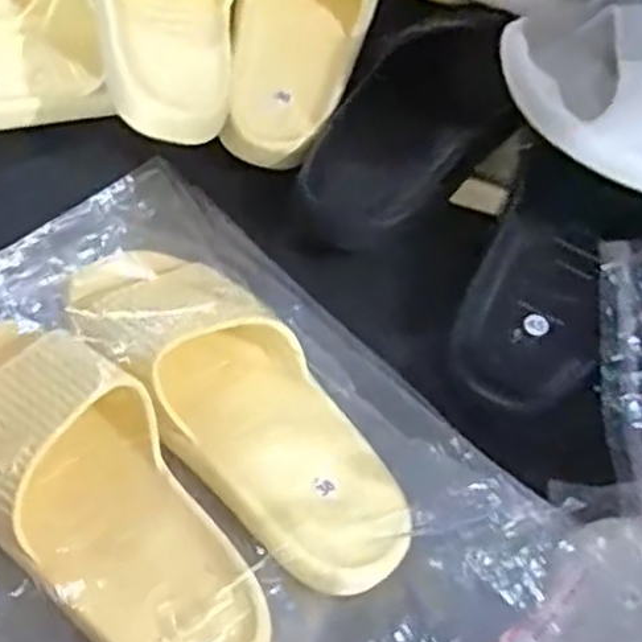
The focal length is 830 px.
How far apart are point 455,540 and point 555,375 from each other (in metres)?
0.128

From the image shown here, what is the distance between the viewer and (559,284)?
0.554 m

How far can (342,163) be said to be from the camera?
0.583 m

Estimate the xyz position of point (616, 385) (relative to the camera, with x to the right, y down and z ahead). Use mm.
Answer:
(144, 35, 455)

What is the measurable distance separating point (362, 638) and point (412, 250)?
0.245 meters

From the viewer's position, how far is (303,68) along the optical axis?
24.68 inches

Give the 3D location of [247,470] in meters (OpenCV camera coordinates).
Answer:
(-0.041, 0.082, 0.444)

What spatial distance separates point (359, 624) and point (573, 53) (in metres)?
0.360

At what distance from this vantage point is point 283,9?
2.081 ft

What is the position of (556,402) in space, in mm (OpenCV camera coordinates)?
(134, 51, 524)

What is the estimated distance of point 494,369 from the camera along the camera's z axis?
0.530 metres

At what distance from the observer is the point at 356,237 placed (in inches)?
21.77

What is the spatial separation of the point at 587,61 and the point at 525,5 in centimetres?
5.4

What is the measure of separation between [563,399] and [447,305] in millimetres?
87

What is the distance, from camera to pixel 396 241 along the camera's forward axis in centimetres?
55.0

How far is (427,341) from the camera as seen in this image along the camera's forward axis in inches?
21.17

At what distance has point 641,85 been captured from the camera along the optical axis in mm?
509
